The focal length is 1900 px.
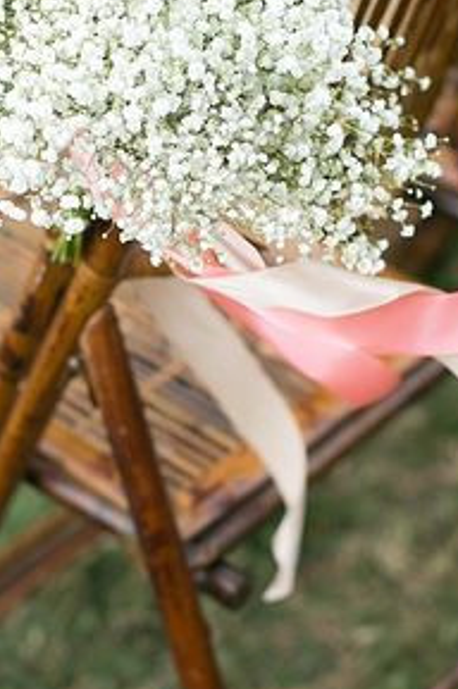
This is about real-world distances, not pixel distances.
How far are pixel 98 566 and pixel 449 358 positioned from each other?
1083 mm

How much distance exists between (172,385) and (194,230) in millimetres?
624

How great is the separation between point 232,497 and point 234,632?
0.74 meters

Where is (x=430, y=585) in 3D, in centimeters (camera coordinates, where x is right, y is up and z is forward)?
(29, -35, 274)

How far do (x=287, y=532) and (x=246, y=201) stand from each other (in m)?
0.54

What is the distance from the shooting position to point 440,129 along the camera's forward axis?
219cm

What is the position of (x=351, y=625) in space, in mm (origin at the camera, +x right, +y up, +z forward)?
(174, -398, 2688)

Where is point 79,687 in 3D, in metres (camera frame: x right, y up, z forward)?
(-0.20, -0.47, 2.61)

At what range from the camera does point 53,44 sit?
1443 millimetres

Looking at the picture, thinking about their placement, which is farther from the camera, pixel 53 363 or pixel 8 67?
pixel 53 363

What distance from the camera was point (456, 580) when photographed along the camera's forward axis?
9.02 ft

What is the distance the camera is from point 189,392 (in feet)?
7.11

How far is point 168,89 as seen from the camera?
1419 millimetres

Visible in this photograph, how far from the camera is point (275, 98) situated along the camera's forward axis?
4.71 feet

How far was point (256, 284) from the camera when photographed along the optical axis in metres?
1.70

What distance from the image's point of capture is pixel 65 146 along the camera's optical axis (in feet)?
4.77

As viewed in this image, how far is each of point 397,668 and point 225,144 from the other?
1346mm

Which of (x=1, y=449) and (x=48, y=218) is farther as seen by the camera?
(x=1, y=449)

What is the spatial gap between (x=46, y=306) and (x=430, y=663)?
41.5 inches

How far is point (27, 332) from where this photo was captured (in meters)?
1.84
